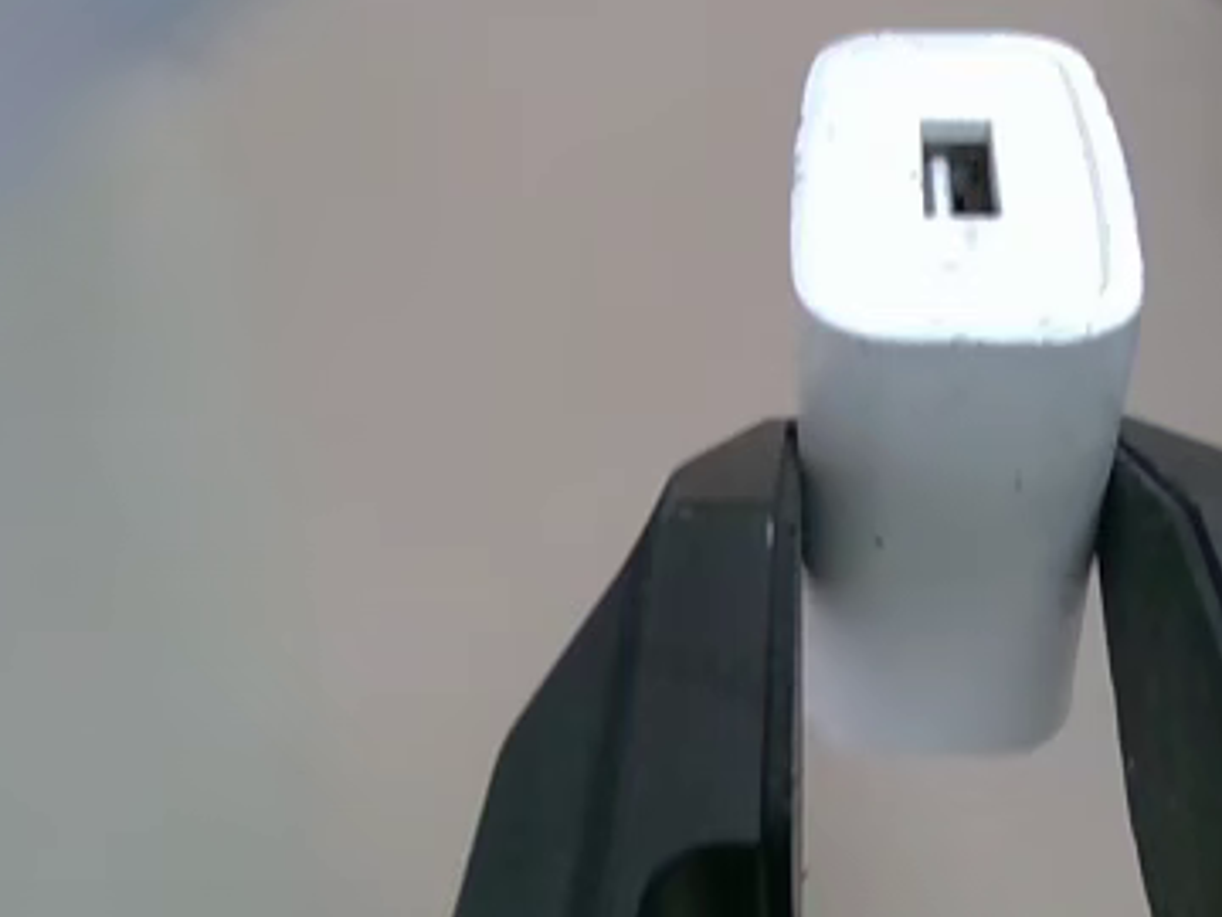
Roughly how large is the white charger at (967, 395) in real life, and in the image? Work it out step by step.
Real span: about 5.7 cm
Endpoints: (967, 35), (967, 748)
Span in the image = 748 - 35 = 713 px
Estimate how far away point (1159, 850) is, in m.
0.082
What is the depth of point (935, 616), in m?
0.098
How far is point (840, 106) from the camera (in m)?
0.098
